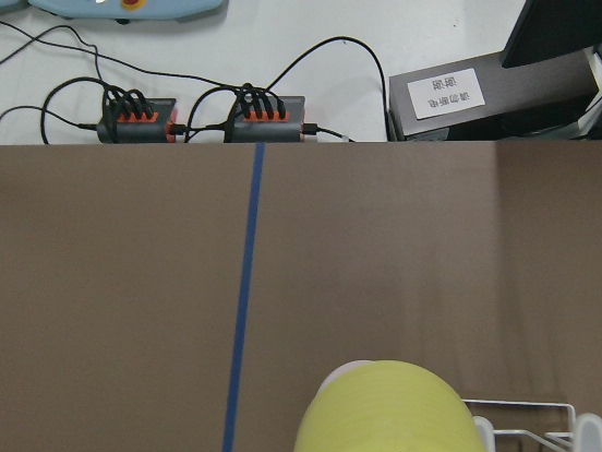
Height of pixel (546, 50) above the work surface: 4 centimetres
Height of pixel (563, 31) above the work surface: 7 centimetres
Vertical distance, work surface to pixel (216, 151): 0 centimetres
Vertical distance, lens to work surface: 49 centimetres
